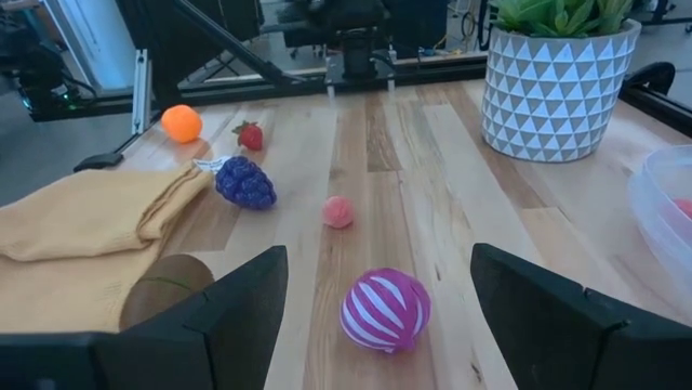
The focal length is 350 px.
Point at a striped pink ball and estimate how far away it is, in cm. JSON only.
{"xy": [386, 309], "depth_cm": 19.4}
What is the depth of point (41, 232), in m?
0.334
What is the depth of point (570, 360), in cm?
6.6
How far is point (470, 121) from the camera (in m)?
0.478
